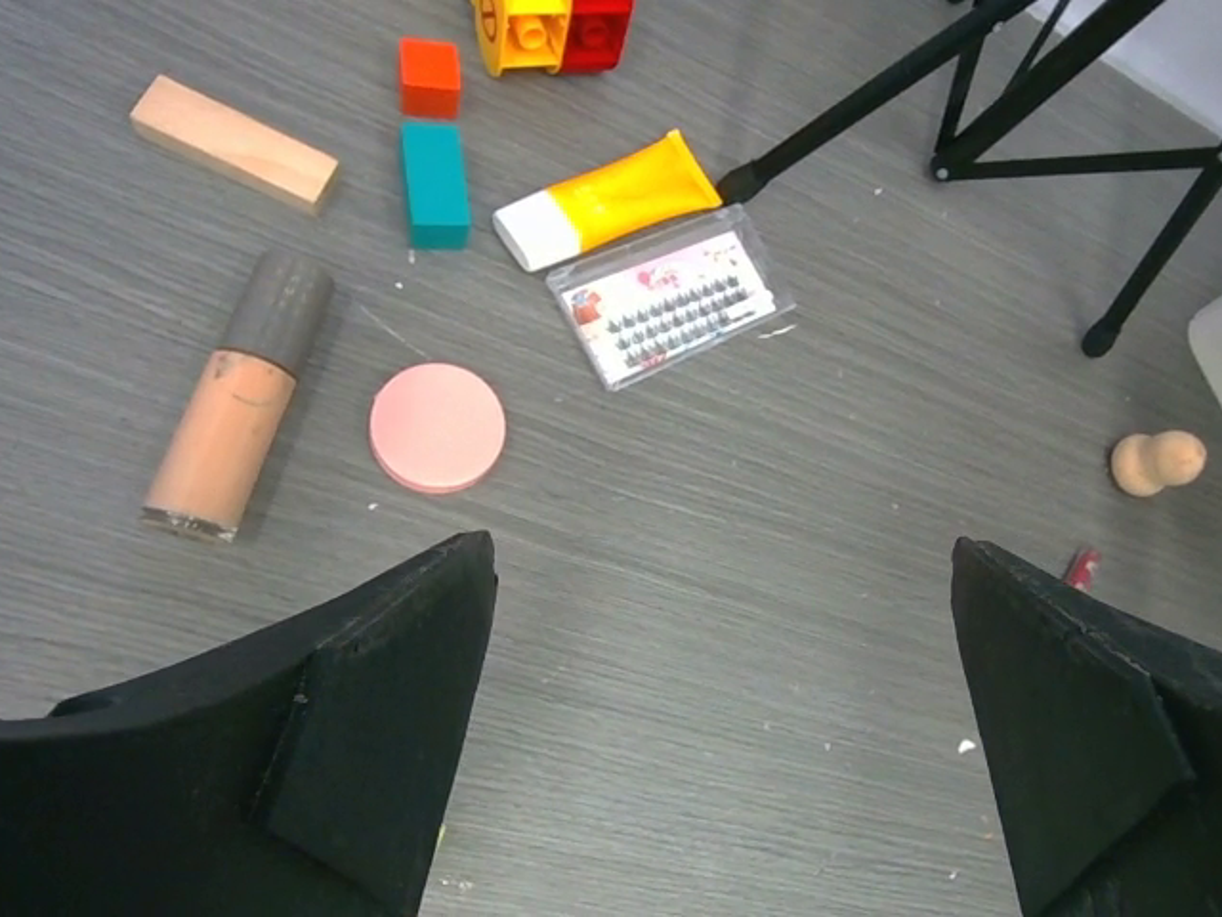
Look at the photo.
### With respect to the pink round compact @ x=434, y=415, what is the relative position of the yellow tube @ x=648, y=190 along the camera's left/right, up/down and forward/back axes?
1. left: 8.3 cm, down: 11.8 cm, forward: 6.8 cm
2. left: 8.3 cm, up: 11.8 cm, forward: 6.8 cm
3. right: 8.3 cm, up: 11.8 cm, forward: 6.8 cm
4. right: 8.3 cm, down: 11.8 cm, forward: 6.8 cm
3.

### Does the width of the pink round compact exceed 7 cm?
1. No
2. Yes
1.

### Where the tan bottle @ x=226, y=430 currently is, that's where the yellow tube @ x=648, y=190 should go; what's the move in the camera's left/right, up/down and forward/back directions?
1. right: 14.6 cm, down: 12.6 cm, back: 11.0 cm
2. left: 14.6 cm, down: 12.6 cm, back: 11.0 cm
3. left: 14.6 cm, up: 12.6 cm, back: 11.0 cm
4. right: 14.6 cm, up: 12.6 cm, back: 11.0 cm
2.

